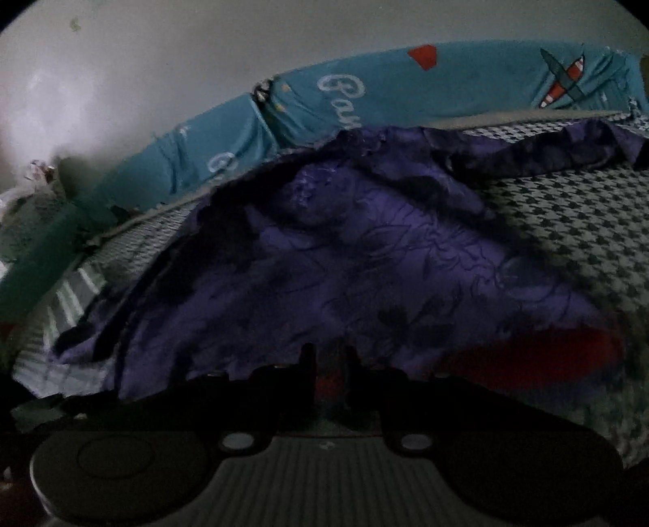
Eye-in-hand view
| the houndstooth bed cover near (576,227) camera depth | 21cm |
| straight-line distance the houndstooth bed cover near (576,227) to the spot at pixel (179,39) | 83cm |
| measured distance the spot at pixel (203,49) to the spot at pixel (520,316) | 77cm |
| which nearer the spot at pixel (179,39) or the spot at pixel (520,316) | The spot at pixel (520,316) |
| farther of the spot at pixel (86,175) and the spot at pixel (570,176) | The spot at pixel (86,175) |
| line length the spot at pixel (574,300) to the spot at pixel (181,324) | 34cm |
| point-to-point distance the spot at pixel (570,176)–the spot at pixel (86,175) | 120cm |
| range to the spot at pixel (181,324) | 27cm |
